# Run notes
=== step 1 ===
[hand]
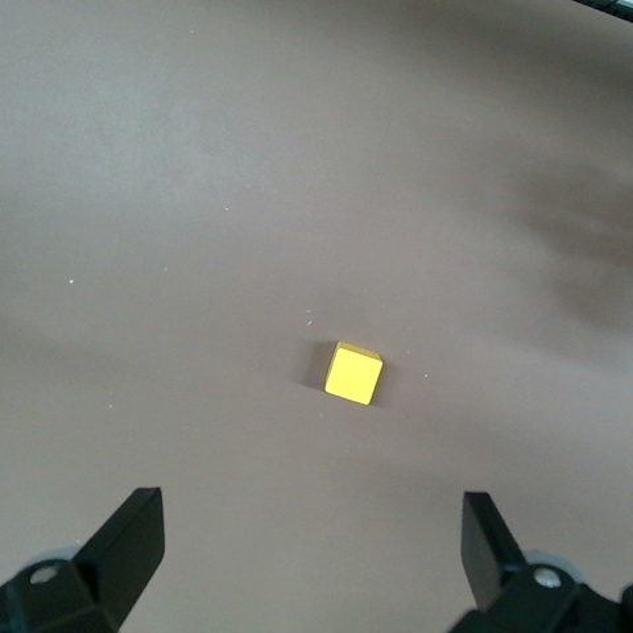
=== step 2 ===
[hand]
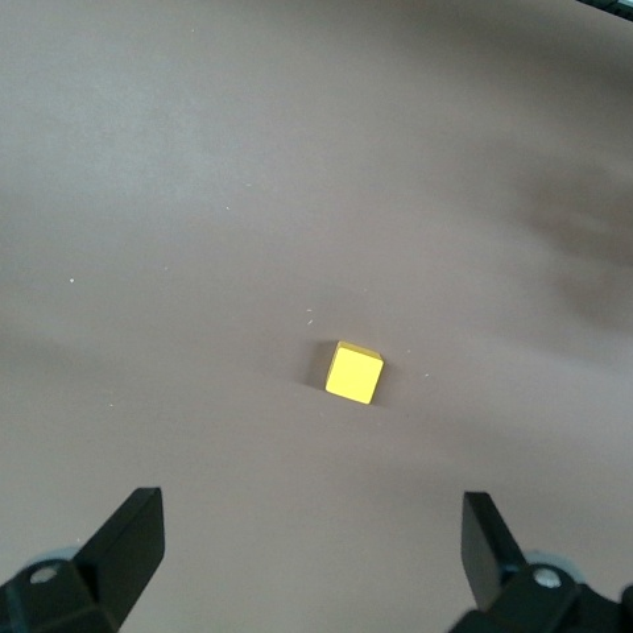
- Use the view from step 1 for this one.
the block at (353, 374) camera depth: 537 mm.
